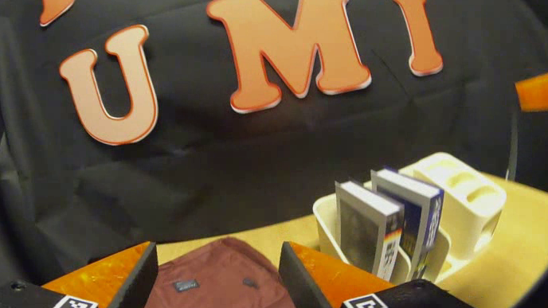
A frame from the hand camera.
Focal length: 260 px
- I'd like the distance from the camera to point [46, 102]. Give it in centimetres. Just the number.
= 48.1
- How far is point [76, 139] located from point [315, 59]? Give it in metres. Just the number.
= 0.673
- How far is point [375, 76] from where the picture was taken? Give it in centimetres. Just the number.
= 61.1
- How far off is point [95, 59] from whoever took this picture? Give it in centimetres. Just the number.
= 48.8
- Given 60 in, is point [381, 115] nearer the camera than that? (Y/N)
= Y.
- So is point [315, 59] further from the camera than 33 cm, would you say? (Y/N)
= Y.
